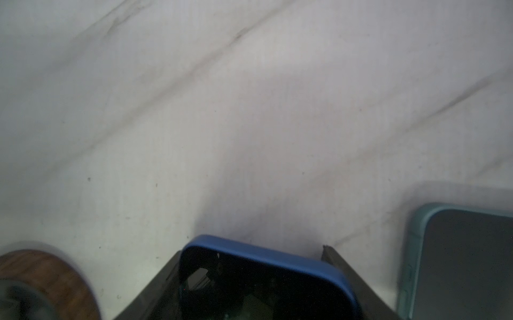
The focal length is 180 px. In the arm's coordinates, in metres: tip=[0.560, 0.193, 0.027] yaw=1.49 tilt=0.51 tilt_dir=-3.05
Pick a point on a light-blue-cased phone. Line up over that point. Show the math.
Light-blue-cased phone: pixel (457, 266)
Spot straight below the gripper: (255, 254)
Error right in the picture ≈ 0.097 m
Error up in the picture ≈ 0.002 m
Picture right, in the arm's axes = (cos(yaw), sin(yaw)) = (cos(1.49), sin(1.49)) = (0.081, 0.997)
Picture up, in the arm's axes = (-sin(yaw), cos(yaw)) = (-0.997, 0.081)
Move = error right × picture right + error up × picture up = 0.097 × (0.081, 0.997) + 0.002 × (-0.997, 0.081) = (0.006, 0.097) m
New position = tip + move = (0.560, 0.193) + (0.006, 0.097) = (0.566, 0.290) m
Length of the move = √(0.006² + 0.097²) = 0.097 m
Lined up to begin with (within 0.02 m)? 0.097 ≥ 0.02, so no
